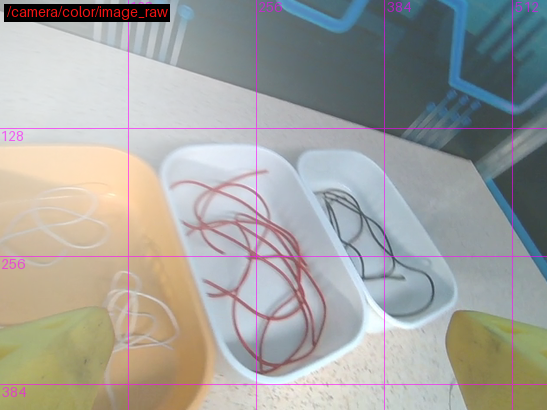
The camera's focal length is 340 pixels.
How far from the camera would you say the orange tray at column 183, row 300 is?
10.8 inches.

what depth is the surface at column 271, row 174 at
16.6 inches.

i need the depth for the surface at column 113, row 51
19.3 inches.

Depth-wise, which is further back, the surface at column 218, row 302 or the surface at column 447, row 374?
The surface at column 447, row 374.

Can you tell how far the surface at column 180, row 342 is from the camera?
11.0 inches.

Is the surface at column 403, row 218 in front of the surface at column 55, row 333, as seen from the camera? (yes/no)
No.

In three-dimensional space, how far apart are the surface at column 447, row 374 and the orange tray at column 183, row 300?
13.6 inches.

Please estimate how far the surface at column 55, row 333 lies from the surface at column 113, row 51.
20.5 inches.

